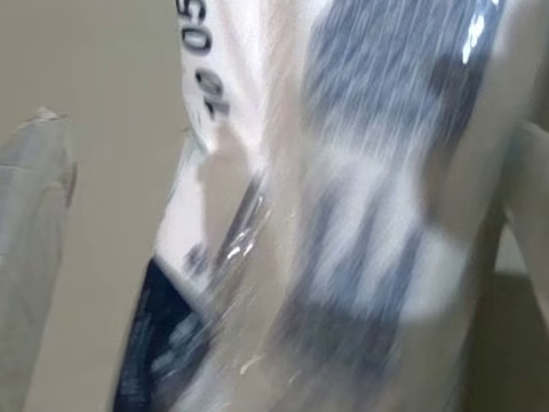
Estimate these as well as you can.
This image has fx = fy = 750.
Can you tell how far the spot at (76, 97) is from the camera?
A: 0.508 metres
B: 0.279 metres
C: 0.926 metres
D: 1.687 metres
B
Does the spot at (96, 323) lie beyond 0.38 metres of the camera?
A: Yes
B: No
B
What depth does the camera see the spot at (0, 110) at?
A: 0.188 metres
B: 0.861 metres
C: 0.518 metres
D: 0.312 metres
D
